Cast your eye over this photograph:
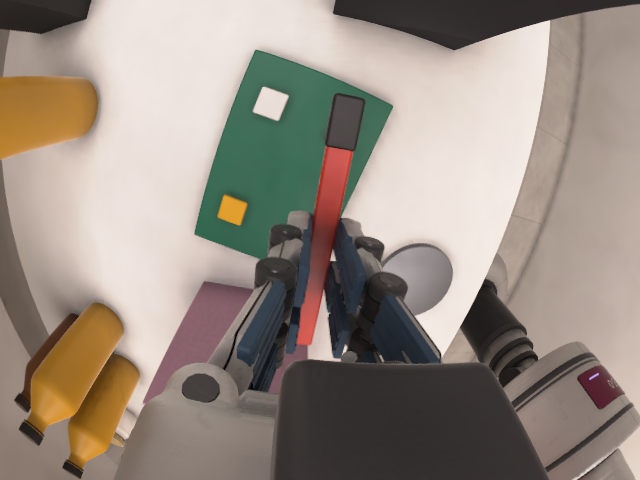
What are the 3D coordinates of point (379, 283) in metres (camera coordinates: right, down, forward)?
(0.021, 0.015, 0.096)

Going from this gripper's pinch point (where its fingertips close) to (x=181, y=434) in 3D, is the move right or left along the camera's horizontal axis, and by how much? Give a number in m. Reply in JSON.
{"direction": "left", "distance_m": 0.023}

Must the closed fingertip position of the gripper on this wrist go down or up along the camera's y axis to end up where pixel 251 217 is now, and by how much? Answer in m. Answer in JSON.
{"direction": "up", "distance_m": 0.038}

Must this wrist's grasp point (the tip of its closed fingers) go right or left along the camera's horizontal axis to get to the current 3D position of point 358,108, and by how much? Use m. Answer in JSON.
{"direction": "right", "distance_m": 0.019}

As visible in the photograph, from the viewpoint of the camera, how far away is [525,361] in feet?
1.677

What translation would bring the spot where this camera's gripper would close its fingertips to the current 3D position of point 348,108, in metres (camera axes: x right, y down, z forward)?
(0.014, -0.079, -0.025)

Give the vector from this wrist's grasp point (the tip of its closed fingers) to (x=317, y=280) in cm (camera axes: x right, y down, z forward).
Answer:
(-0.1, 0.9, 1.5)

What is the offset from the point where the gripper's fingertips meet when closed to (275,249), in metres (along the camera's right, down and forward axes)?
(-0.019, -0.011, -0.031)

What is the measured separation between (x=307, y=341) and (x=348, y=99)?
0.501 ft

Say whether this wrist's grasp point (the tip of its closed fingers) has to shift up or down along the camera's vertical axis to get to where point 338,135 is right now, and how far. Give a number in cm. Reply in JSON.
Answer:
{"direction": "up", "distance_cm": 6.6}

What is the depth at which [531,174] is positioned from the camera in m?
1.037

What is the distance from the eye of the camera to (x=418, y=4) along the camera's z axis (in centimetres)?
14.7

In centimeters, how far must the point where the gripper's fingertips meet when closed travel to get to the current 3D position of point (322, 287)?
2.2

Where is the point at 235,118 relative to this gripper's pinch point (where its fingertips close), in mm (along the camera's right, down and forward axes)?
(-78, -128, 86)

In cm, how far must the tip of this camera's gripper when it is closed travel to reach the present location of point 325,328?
23.1

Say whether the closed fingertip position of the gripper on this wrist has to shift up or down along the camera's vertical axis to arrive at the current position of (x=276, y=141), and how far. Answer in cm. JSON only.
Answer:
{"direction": "up", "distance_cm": 10.7}

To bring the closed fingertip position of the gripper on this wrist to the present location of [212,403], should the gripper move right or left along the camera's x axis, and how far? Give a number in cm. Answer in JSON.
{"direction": "left", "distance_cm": 2.0}

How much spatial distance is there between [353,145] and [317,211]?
3.9 centimetres

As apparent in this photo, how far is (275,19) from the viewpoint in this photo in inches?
8.08
